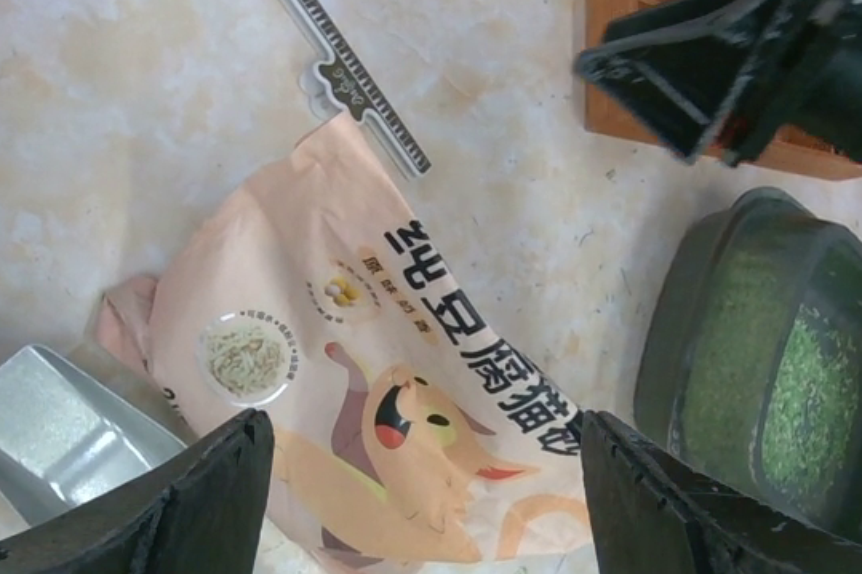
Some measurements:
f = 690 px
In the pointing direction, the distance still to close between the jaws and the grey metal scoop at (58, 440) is one hundred ten millimetres.
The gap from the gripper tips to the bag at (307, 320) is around two hundred seven millimetres.
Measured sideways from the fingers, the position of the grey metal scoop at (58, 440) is one hundred ninety-two millimetres to the left.
